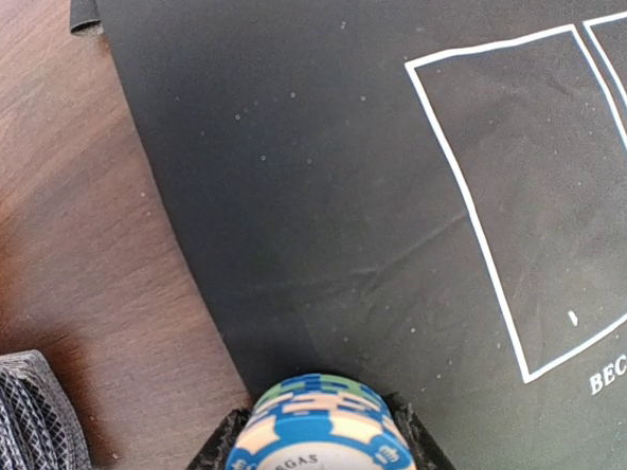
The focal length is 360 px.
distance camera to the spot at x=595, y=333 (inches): 3.4
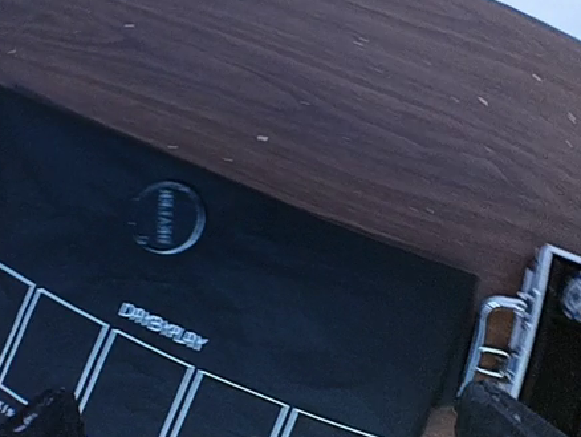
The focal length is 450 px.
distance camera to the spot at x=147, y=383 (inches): 12.7
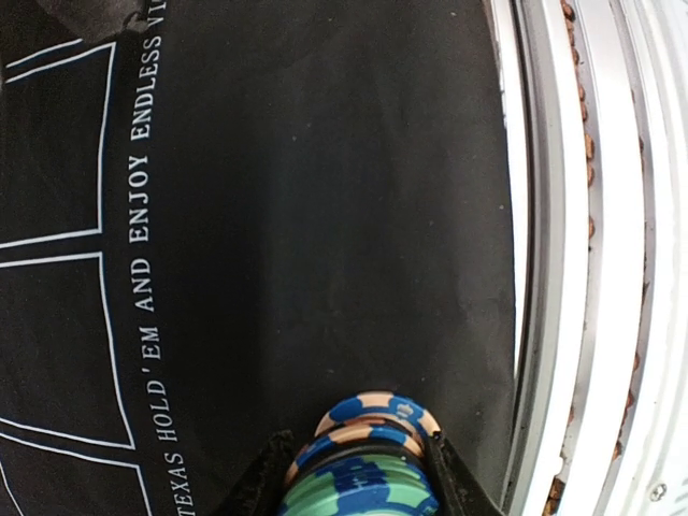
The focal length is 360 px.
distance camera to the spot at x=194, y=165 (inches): 3.9
